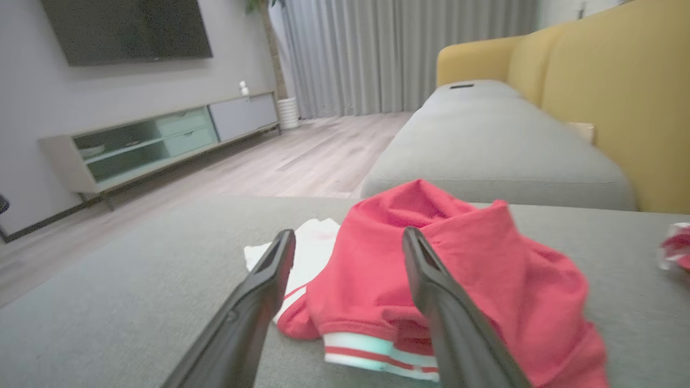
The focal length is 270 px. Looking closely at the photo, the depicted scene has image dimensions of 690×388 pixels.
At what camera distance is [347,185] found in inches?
59.26

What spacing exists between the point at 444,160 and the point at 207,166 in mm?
2239

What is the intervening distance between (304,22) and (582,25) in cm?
350.7

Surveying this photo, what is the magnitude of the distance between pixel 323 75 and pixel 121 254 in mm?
3930

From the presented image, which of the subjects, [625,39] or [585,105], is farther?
[585,105]

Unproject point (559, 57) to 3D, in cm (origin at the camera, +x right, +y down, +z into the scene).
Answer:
(89.1, -65.9, 106.9)

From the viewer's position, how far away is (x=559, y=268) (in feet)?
0.66

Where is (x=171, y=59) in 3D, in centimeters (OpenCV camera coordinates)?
(-147.2, -132.6, 219.9)

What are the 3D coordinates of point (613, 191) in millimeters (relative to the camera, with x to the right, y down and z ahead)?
(514, -48, 491)

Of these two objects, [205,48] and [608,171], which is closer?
[608,171]

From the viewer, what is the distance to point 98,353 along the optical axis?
241mm

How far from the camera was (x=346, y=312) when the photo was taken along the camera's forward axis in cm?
15.5

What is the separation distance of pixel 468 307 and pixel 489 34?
381.3 cm

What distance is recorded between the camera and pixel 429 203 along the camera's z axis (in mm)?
249

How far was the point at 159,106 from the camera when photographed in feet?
7.26

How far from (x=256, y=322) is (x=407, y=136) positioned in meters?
0.87

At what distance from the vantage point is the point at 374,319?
144mm

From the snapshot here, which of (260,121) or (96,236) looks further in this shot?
(260,121)

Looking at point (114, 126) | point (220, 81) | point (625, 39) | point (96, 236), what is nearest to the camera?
point (625, 39)

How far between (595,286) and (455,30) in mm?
3666

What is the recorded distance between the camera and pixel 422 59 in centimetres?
323.6

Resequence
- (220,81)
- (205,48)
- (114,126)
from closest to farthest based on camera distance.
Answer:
1. (114,126)
2. (205,48)
3. (220,81)

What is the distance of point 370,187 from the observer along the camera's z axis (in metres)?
0.66
